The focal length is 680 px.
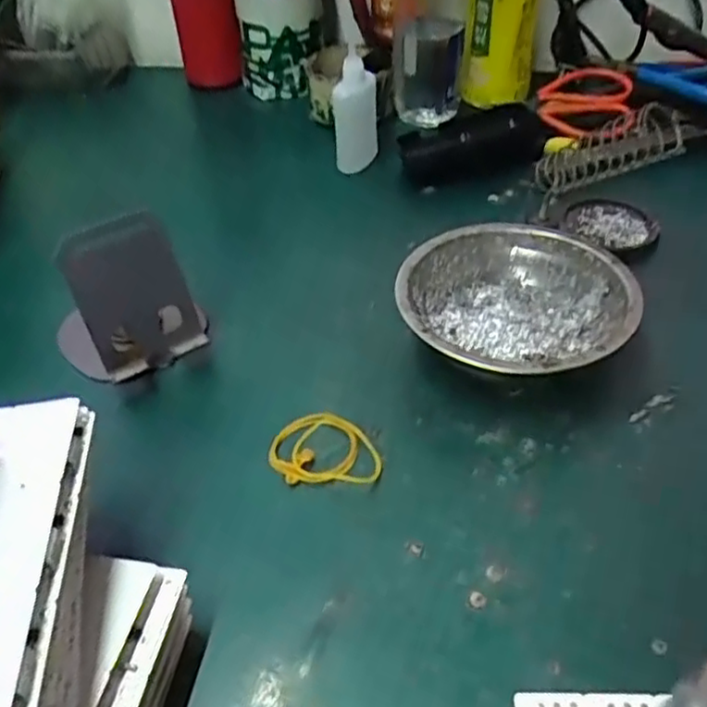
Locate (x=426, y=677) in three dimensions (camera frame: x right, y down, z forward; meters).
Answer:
(0.028, 0.125, 0.261)

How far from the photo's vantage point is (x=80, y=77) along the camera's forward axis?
0.645m

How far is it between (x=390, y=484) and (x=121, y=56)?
0.578 metres

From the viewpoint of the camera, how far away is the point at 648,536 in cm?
30.1

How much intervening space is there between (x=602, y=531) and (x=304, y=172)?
15.98 inches

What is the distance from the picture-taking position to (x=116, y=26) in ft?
2.220

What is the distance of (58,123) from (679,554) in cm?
62.3

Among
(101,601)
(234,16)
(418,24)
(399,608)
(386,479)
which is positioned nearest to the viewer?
(101,601)

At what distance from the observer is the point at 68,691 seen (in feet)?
0.697

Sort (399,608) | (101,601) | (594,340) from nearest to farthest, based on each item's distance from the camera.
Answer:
(101,601) < (399,608) < (594,340)

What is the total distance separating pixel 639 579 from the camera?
0.285 m

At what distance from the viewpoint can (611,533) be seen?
0.992 feet

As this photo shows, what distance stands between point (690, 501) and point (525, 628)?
101 millimetres

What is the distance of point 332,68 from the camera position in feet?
1.918

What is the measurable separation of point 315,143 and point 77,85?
9.72 inches

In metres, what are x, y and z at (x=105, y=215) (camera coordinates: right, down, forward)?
(-0.240, -0.134, 0.653)

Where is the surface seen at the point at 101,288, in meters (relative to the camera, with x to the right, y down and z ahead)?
(-0.135, -0.035, 0.362)

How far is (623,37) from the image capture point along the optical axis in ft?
1.645

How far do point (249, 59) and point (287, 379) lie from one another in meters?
0.379

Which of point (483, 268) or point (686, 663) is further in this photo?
point (483, 268)

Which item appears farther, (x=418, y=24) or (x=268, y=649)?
(x=418, y=24)

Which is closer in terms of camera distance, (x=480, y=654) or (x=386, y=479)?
(x=480, y=654)

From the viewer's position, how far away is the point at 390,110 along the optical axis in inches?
22.95
